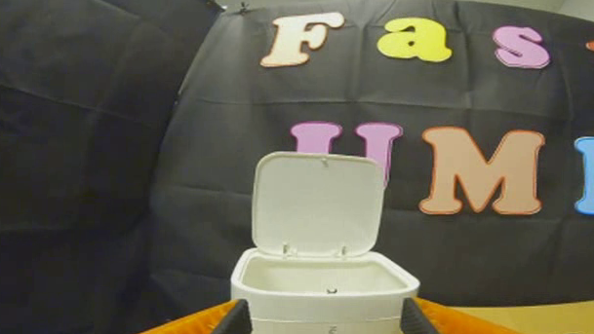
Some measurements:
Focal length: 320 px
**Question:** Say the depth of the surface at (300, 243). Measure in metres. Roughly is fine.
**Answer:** 0.45 m, roughly.

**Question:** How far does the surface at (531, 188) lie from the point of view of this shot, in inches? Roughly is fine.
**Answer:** 26 in or so.

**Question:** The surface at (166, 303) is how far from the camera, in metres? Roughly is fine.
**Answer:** 0.96 m.

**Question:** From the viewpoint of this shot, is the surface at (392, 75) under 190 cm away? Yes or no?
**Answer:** Yes.

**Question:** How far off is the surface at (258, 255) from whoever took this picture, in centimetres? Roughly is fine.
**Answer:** I'd say 42 cm.

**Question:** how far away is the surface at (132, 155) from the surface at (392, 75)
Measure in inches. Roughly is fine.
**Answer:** Roughly 34 in in a straight line.

